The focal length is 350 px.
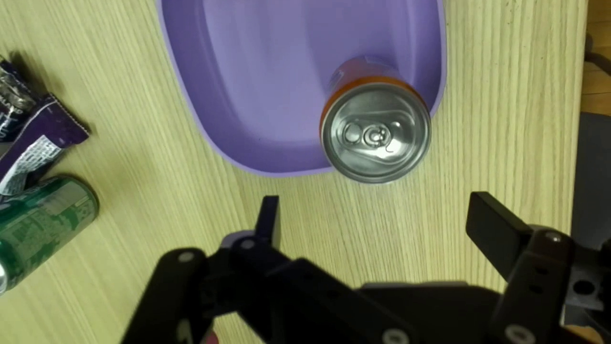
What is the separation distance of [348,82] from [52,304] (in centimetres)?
43.1

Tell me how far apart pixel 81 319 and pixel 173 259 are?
1.301ft

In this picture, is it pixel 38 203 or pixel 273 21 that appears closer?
pixel 273 21

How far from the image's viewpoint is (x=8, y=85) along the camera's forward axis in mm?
284

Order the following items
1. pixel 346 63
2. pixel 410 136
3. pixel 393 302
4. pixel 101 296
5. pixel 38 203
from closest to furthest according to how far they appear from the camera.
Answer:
1. pixel 393 302
2. pixel 410 136
3. pixel 346 63
4. pixel 38 203
5. pixel 101 296

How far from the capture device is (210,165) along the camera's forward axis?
30.9cm

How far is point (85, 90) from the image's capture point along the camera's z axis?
294mm

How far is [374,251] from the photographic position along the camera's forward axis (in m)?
0.324

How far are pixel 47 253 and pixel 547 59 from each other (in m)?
0.405

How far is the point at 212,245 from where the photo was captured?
343 mm

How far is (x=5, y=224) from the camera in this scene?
0.255 m

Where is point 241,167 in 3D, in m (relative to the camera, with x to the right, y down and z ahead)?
(-0.050, -0.003, 0.266)

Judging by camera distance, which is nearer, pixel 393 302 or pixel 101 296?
pixel 393 302

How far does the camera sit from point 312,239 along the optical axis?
328mm

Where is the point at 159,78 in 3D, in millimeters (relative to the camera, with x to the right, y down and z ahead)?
(-120, -76, 283)

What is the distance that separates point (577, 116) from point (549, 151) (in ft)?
0.101

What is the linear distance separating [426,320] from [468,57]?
0.222 m

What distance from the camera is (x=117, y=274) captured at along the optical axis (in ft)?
1.217

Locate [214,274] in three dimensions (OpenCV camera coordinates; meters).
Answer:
(-0.030, 0.033, 0.112)

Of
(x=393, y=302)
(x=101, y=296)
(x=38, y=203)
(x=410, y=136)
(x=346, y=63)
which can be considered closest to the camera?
(x=393, y=302)

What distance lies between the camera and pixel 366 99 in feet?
0.542

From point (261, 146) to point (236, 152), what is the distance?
0.025m
